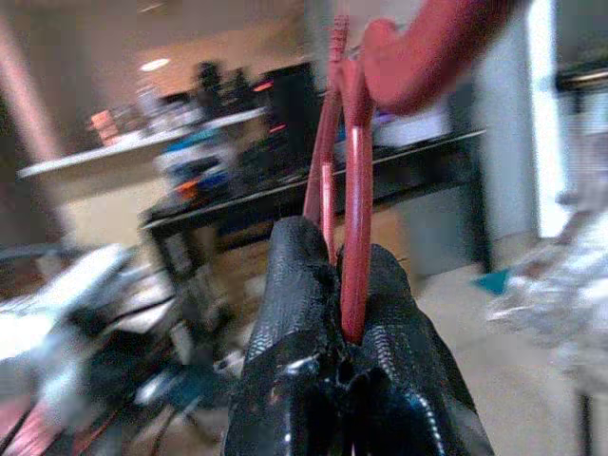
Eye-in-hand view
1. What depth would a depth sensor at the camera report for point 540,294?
Roughly 0.488 m.
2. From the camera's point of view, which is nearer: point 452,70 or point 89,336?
point 452,70
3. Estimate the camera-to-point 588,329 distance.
About 0.441 m from the camera.
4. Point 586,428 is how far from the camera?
Approximately 0.727 m.
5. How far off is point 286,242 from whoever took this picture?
Looks like 0.083 m.
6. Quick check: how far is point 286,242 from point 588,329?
About 0.503 m.
